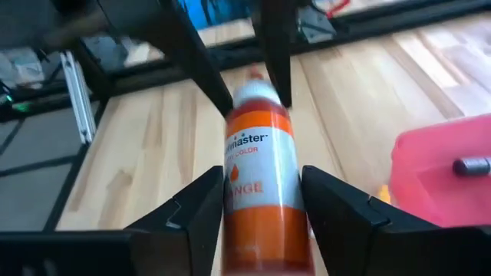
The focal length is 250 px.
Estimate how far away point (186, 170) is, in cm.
34.1
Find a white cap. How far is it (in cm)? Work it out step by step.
Location: (258, 89)
Endpoints: (234, 94), (275, 91)
Span in the image = √((275 − 234)² + (94 − 91)²) = 41 px
Actual span ≈ 2.2 cm
Depth = focal length × actual span / span in the image = 250 × 2.2 / 41 = 13.4 cm
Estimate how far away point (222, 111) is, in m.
0.138
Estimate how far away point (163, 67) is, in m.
0.491
